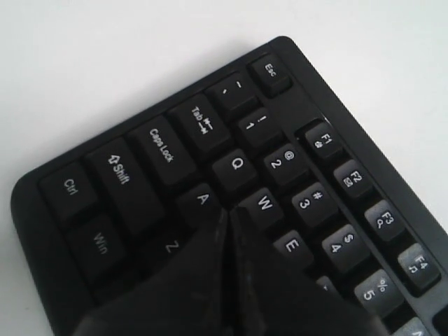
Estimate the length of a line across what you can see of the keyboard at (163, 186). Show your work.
Actual size ~ 15.6 cm
Endpoints: (15, 186), (408, 186)
Size in the image = 408 - 15 = 393 px
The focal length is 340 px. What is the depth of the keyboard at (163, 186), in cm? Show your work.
Depth = focal length * actual size / size in the image = 340 * 15.6 / 393 = 13.5 cm
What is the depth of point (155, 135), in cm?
14.1
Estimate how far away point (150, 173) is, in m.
0.14
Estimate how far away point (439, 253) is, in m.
0.13
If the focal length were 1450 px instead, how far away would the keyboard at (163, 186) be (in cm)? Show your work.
Depth = focal length * actual size / size in the image = 1450 * 15.6 / 393 = 57.6 cm
